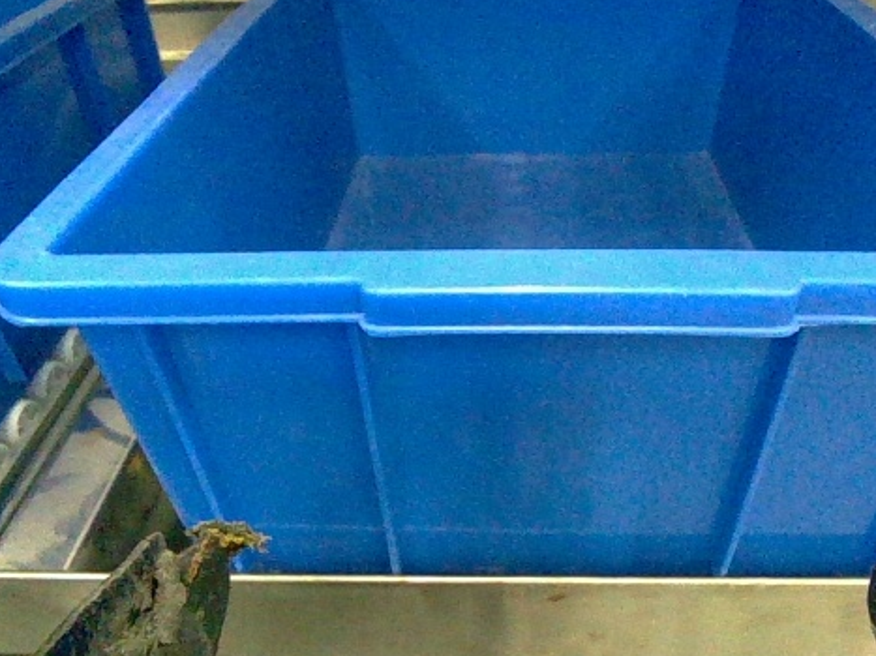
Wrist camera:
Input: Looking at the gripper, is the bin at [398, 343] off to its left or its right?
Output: Left
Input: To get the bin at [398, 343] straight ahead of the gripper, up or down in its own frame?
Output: Down
